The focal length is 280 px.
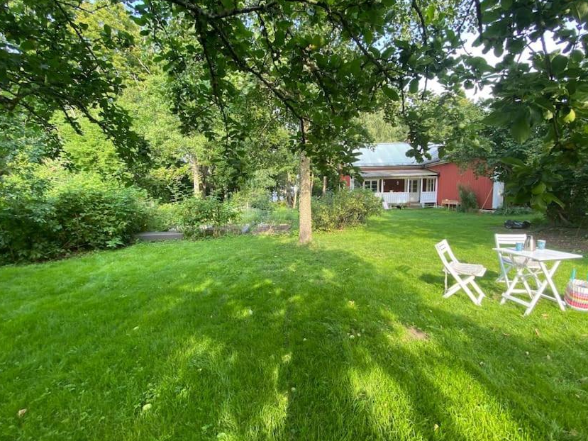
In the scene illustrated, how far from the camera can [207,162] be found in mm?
12926

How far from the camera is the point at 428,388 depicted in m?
2.18

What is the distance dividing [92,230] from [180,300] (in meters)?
5.45

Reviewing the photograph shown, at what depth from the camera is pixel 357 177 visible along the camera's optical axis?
2.03 metres

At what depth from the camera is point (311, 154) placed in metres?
2.18

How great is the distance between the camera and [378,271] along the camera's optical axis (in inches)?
210

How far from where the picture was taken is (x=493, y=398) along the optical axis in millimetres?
2060

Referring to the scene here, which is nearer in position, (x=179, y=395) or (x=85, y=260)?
(x=179, y=395)

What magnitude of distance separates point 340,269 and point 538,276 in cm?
348

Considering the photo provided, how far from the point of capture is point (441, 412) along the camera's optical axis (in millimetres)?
1952

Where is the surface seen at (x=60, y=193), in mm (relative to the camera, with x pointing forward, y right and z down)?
(7657, -6203, -721)

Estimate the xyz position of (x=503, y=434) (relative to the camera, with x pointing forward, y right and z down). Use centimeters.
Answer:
(177, 138, 141)

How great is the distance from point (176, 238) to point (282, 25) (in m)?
8.83

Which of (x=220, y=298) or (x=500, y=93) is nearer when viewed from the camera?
(x=500, y=93)

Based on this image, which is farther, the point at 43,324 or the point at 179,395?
the point at 43,324

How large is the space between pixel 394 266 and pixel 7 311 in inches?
245

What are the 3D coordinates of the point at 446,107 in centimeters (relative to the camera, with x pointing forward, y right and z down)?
(164, 91, -67)

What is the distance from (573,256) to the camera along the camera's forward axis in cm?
368

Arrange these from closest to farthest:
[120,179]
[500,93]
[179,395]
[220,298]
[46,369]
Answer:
[500,93]
[179,395]
[46,369]
[120,179]
[220,298]

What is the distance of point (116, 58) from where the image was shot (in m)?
5.80

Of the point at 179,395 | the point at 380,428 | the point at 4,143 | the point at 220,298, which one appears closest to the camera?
the point at 380,428

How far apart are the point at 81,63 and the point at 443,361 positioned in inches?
178

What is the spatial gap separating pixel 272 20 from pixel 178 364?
2.86 meters
